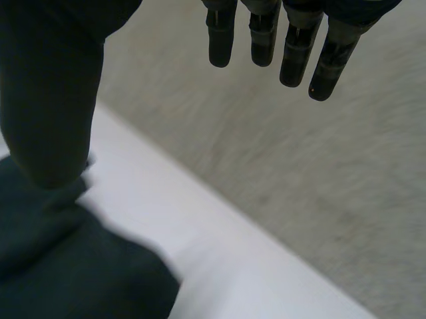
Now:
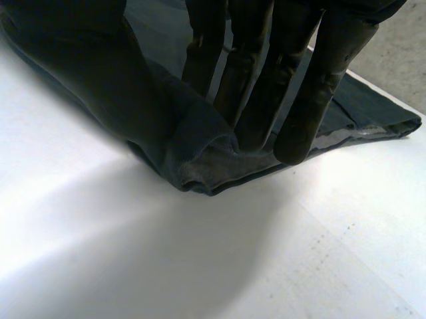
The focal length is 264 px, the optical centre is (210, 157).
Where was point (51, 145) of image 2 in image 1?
out of view
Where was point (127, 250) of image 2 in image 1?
out of view
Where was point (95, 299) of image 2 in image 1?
out of view
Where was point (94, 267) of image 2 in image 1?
out of view
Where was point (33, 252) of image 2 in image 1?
out of view
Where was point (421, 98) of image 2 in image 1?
[258, 215]
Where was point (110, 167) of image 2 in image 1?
out of view
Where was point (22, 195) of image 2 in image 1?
out of view
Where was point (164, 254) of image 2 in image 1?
out of view
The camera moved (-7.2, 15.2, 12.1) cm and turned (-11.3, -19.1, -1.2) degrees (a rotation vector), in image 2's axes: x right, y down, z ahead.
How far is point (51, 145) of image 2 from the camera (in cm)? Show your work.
In image 1: out of view, so can't triangulate
Depth by eye: about 13.1 cm
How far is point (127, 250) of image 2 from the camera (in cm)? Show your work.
In image 1: out of view, so can't triangulate
Depth by eye: about 10.8 cm
